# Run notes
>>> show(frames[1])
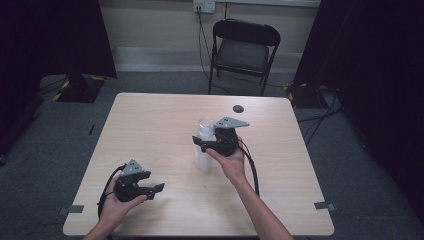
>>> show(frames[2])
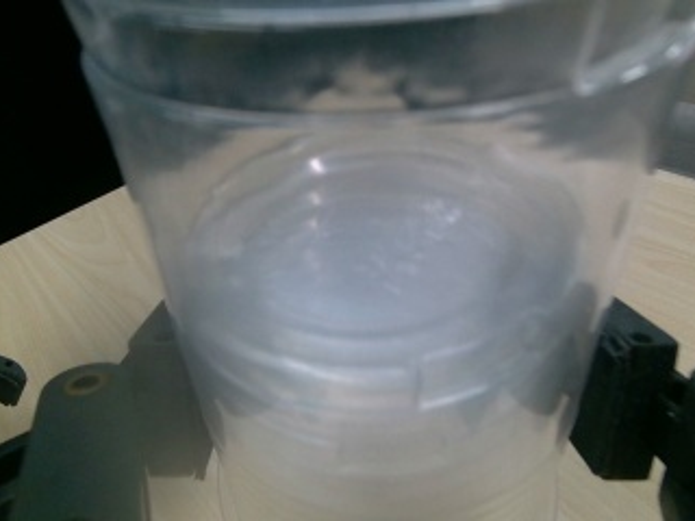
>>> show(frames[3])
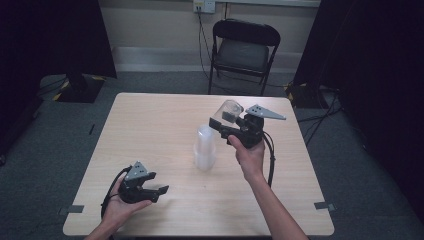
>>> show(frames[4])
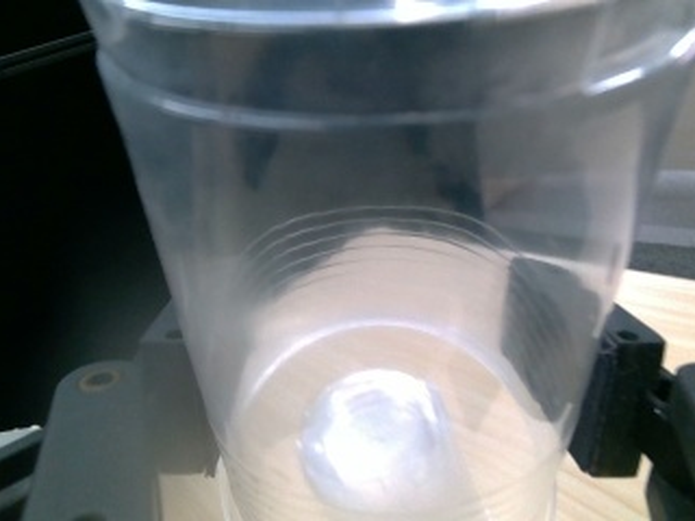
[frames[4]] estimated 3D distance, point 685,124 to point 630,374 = 1.696 m
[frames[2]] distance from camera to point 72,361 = 0.290 m
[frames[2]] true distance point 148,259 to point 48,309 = 0.077 m
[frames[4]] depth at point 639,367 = 0.075 m
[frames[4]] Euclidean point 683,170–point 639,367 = 1.767 m
